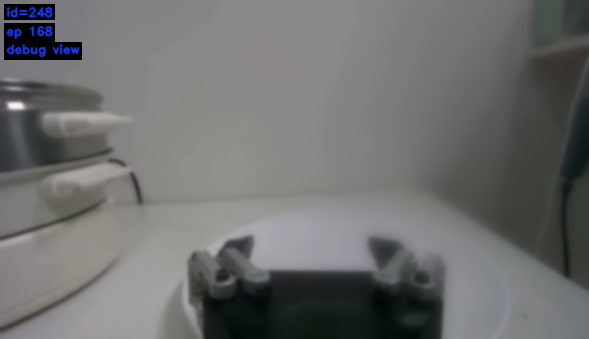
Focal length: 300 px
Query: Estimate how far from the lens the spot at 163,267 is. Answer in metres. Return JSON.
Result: {"result_m": 0.396}
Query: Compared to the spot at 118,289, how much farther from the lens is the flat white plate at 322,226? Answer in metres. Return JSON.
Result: {"result_m": 0.116}
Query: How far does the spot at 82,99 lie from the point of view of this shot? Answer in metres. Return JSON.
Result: {"result_m": 0.343}
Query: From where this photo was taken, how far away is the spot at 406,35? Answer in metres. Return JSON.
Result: {"result_m": 0.617}
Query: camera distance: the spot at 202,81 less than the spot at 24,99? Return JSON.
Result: {"result": false}
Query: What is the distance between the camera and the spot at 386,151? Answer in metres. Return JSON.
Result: {"result_m": 0.672}
